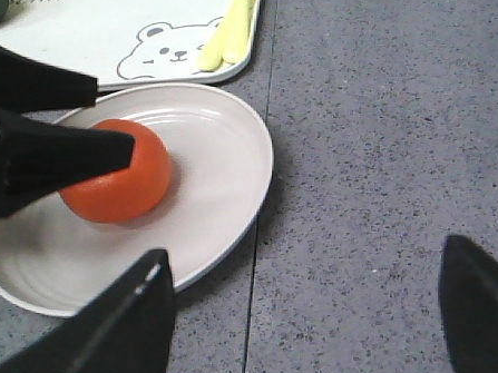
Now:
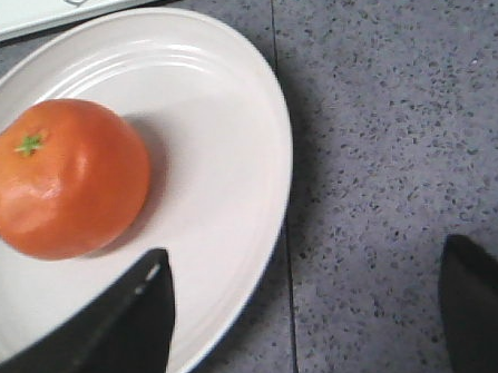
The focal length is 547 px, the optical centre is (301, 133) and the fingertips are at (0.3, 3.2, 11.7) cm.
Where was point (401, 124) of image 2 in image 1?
[343, 174]
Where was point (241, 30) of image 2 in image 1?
[250, 105]
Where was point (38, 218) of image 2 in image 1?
[91, 196]
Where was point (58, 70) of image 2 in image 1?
[112, 114]
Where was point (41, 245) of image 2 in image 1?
[90, 212]
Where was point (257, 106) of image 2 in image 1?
[251, 150]
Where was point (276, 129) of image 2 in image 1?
[262, 165]
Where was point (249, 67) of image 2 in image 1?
[249, 128]
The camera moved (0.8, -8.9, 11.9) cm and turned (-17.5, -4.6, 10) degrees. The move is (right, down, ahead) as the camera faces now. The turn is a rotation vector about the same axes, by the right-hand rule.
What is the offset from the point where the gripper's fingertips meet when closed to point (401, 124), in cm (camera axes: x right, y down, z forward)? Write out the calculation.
In image 1: (343, 174)
Lens distortion: small
Corrected for the turn = (343, 174) rotated by (17.5, 4.6, -10) degrees = (381, -7)
Parallax in y = -7 - 124 = -131 px
Pixels from centre = -7 - 133 = -140 px
Depth = (focal length * move down - pixels from centre * move ahead) / parallax = (547 * (-8.9) - (-140) * 11.9) / (-131) = (-4868.3 - (-1666)) / (-131) = -3202.3 / (-131) = 24.4 cm
Right of the camera = (x - centre x) * depth / focal length = (401 - 301) * 24.4 / 547 = 4.5 cm
Down from the camera = (y - centre y) * depth / focal length = (124 - 133) * 24.4 / 547 = -0.4 cm
From the fingertips = (right, down, depth) - fingertips = (4.5, -0.4, 24.4) - (0.3, 3.2, 11.7) = (4.2, -3.6, 12.7) cm
If I closed now, would that point be between the fingertips? no
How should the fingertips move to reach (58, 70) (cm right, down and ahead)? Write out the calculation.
In image 1: (112, 114)
Lens distortion: small
Corrected for the turn = (112, 114) rotated by (17.5, 4.6, -10) degrees = (137, -26)
Parallax in y = -26 - 70 = -96 px
Pixels from centre = -26 - 133 = -159 px
Depth = (focal length * move down - pixels from centre * move ahead) / parallax = (547 * (-8.9) - (-159) * 11.9) / (-96) = (-4868.3 - (-1892.1)) / (-96) = -2976.2 / (-96) = 31.0 cm
Right of the camera = (x - centre x) * depth / focal length = (58 - 301) * 31.0 / 547 = -13.8 cm
Down from the camera = (y - centre y) * depth / focal length = (70 - 133) * 31.0 / 547 = -3.6 cm
From the fingertips = (right, down, depth) - fingertips = (-13.8, -3.6, 31.0) - (0.3, 3.2, 11.7) = (-14.1, -6.8, 19.3) cm
If I closed now, would that point be between the fingertips? no
